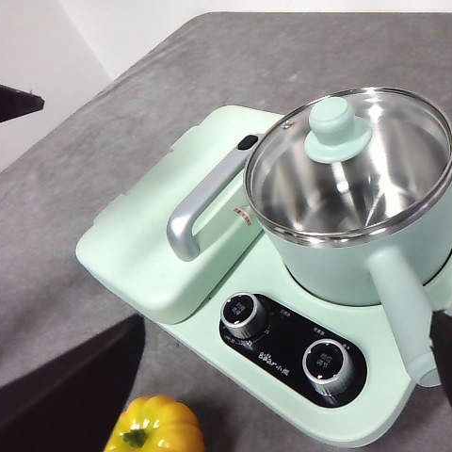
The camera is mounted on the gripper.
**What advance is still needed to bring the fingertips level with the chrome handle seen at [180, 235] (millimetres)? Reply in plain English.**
About 229 millimeters along the axis.

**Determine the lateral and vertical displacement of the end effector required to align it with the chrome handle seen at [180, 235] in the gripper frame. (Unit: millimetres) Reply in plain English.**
Move 91 millimeters to the left and 67 millimeters down.

